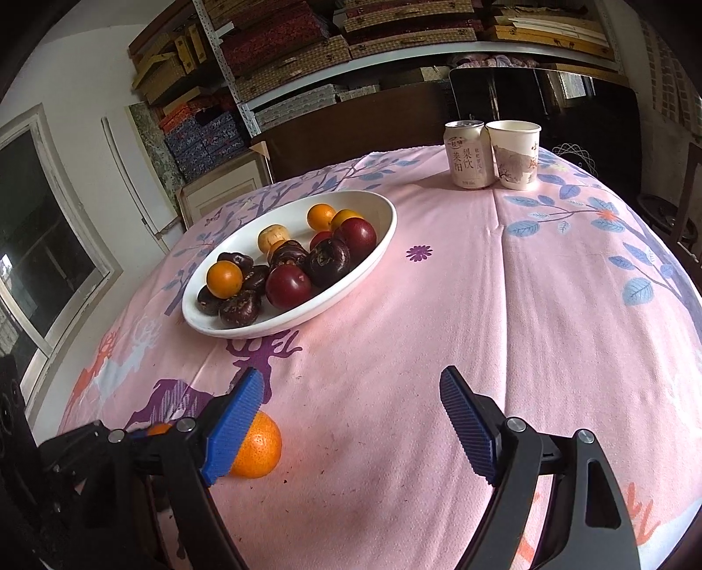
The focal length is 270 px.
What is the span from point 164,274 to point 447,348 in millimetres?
524

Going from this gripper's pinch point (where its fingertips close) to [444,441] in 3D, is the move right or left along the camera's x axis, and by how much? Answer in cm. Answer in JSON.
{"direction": "right", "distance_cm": 4.9}

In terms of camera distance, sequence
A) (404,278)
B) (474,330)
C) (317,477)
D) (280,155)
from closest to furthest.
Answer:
(317,477)
(474,330)
(404,278)
(280,155)

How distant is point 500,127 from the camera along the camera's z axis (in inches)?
10.41

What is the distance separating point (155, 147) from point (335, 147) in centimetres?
111.5

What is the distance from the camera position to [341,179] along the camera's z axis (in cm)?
47.2

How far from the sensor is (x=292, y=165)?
1126 mm

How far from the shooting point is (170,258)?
0.49 metres

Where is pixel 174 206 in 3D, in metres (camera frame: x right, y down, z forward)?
(-1.068, -0.554, 1.299)

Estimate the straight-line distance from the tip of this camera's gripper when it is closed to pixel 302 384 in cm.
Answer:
7.3

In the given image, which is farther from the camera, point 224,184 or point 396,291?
point 224,184

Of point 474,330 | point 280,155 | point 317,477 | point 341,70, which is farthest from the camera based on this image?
point 280,155

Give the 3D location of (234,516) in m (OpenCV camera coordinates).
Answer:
(-0.076, 0.140, 0.119)

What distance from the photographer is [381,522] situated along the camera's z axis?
10.3cm

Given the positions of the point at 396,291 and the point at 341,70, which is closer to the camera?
the point at 396,291

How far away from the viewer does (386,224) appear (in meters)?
0.25

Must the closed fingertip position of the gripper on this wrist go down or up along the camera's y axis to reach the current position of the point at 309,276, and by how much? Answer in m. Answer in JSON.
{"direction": "up", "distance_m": 0.056}

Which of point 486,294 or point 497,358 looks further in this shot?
point 486,294

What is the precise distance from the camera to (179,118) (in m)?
1.06

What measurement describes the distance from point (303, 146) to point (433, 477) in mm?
1260

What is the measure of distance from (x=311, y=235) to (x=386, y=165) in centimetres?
24.2

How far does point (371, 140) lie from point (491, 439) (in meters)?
1.18

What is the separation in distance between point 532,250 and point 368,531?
24.6 cm

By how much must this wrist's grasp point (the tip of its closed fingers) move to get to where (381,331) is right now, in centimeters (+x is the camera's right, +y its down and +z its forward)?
(2.0, -1.3, 7.0)

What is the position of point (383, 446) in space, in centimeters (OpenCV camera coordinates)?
(1.7, 8.3, 13.7)

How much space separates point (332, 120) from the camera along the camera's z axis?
3.203ft

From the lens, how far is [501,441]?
0.07 metres
